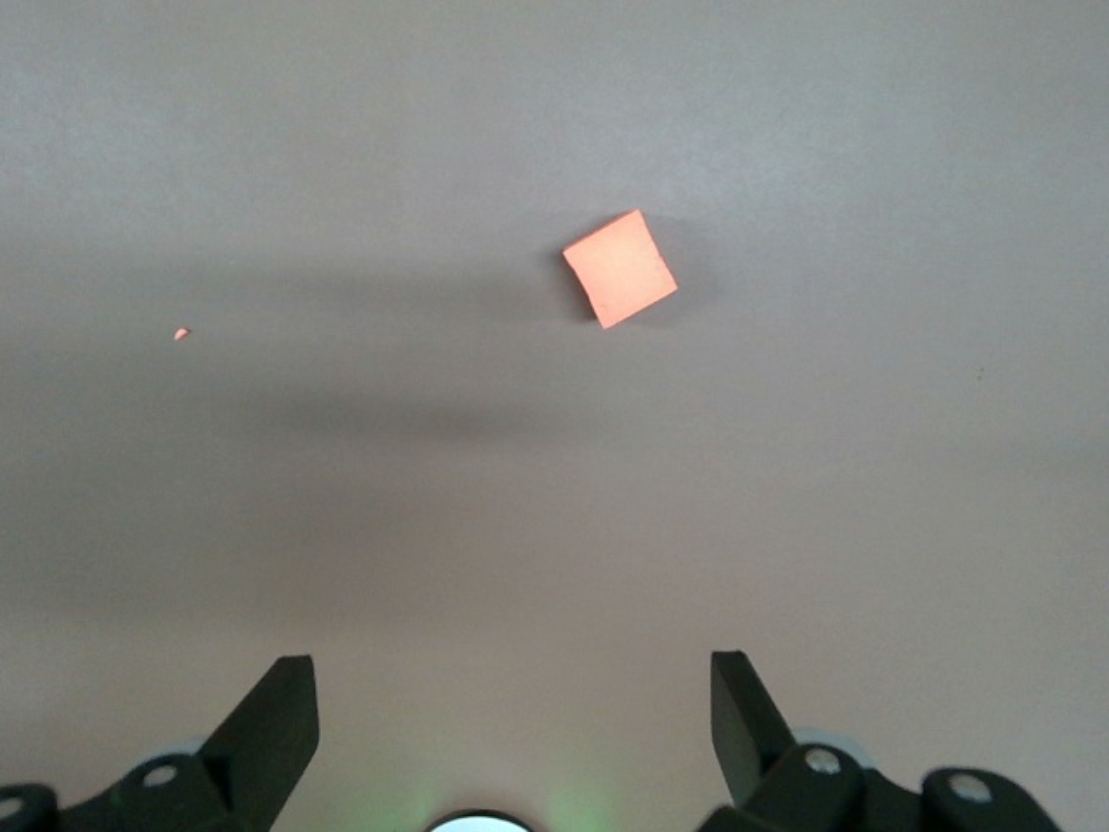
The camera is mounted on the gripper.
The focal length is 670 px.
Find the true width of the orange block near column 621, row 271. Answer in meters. Approximately 0.062m.
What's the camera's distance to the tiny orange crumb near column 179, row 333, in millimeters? Around 545mm.
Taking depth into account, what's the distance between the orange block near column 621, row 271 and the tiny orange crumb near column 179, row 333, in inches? Best guess: 14.3in.
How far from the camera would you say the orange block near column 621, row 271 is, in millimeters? 498mm or so.
